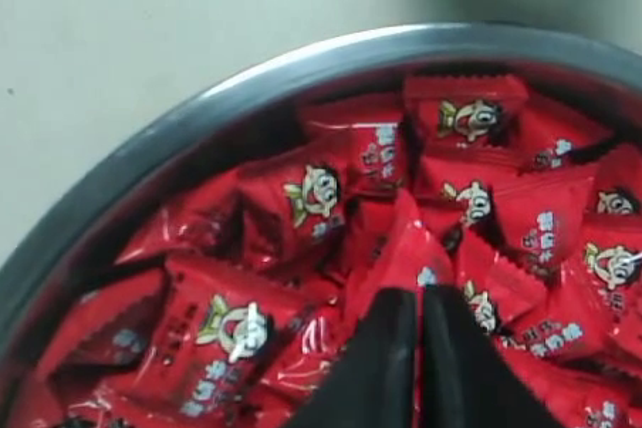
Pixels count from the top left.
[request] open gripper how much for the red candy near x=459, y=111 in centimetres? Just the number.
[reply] 2.6
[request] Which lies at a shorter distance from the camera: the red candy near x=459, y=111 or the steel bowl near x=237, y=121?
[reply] steel bowl
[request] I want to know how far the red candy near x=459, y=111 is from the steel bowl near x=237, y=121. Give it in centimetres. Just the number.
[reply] 5.2
